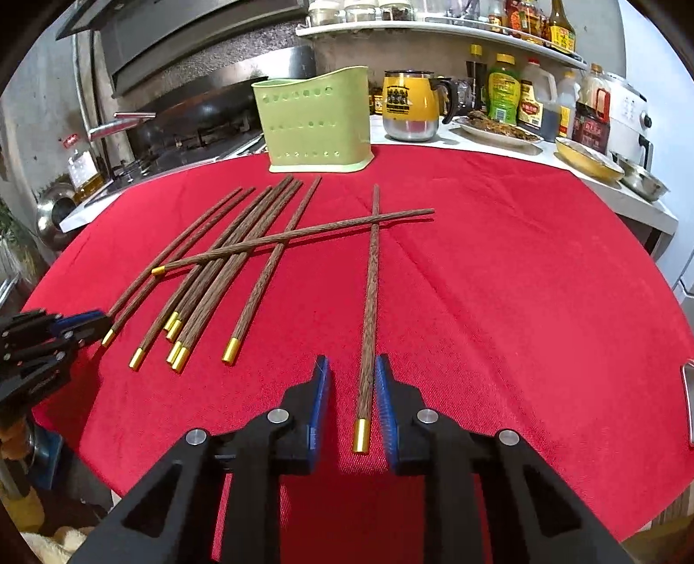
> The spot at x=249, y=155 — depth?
44.1 centimetres
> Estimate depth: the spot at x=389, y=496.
8.4 centimetres
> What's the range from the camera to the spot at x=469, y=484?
4.6 centimetres
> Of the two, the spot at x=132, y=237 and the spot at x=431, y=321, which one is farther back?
the spot at x=132, y=237
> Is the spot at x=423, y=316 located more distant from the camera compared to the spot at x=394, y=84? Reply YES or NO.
NO
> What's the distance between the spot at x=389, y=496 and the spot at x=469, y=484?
5.6 centimetres
